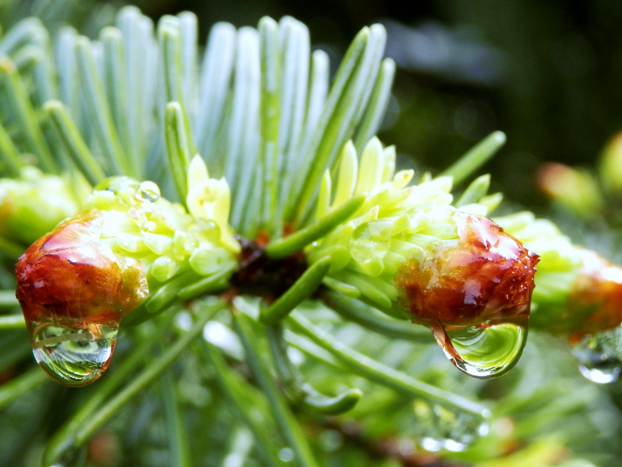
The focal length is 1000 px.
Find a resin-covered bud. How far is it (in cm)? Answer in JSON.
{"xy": [428, 261], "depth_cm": 5.8}
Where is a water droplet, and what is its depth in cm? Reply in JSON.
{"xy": [484, 346], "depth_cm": 5.8}
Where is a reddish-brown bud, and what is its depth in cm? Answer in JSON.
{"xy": [75, 297], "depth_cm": 5.5}
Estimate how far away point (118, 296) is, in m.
0.057
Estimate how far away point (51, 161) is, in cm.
7.8
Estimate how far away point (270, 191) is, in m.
0.068
